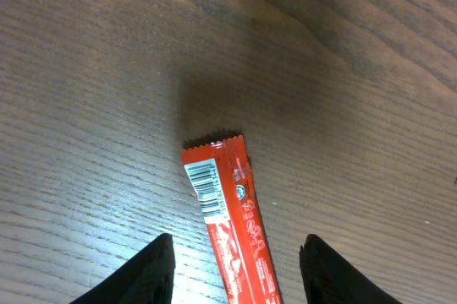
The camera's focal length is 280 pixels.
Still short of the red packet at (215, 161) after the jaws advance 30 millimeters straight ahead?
Yes

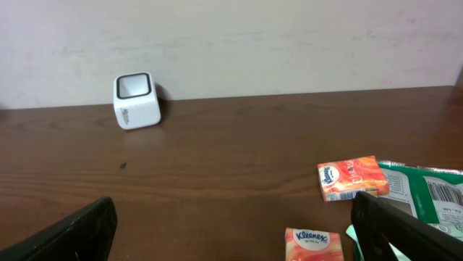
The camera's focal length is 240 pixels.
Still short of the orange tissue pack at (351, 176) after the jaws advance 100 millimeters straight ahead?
Yes

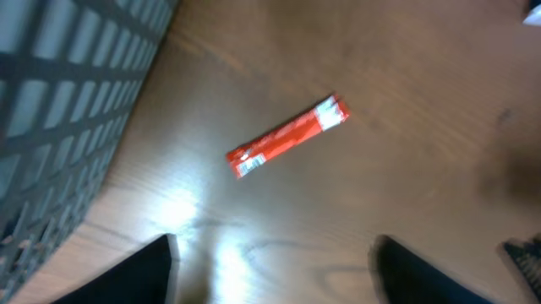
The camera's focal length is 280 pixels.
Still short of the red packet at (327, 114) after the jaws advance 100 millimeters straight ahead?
Yes

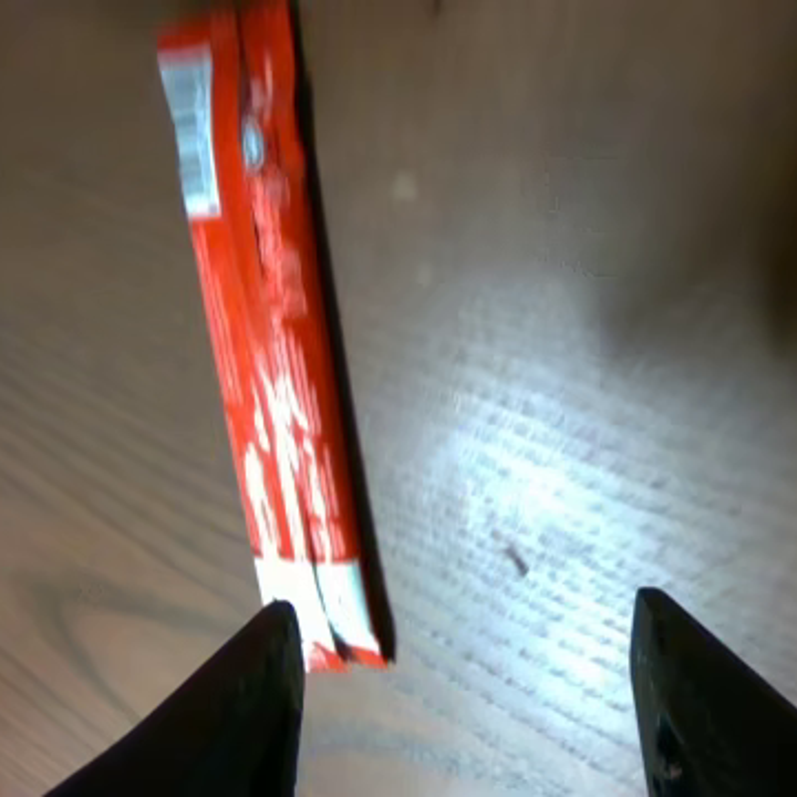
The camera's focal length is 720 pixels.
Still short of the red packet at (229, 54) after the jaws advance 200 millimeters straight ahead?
No

